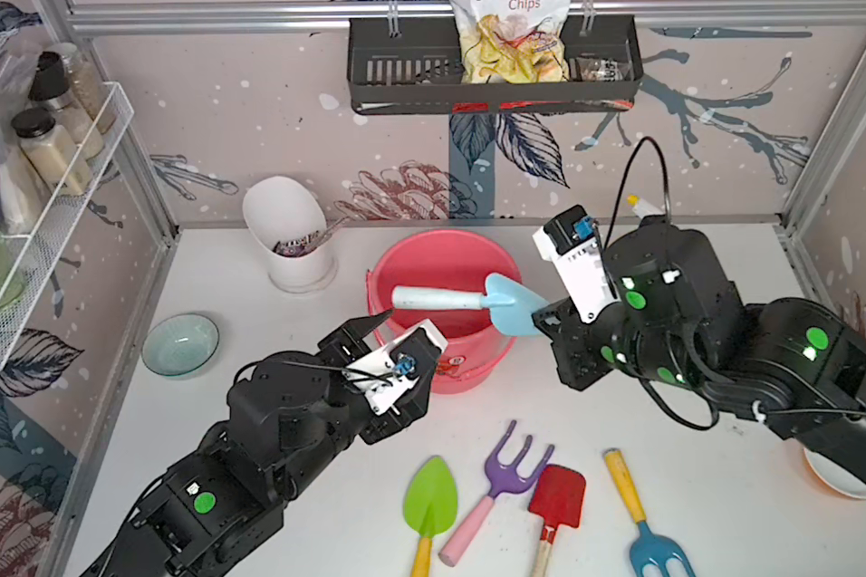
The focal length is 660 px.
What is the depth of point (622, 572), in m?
0.850
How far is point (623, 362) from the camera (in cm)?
52.8
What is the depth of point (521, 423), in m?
0.966
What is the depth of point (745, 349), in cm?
44.0
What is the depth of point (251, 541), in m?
0.492
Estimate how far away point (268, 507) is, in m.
0.496
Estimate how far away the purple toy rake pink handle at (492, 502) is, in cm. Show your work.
True span ≈ 20.5 cm
Endpoints: (452, 565), (532, 438)
Span in the image = √((532 - 452)² + (565 - 438)²) = 150 px
Distance = focal length · true span / span in the image = 660 · 20.5 / 150 = 90.2 cm
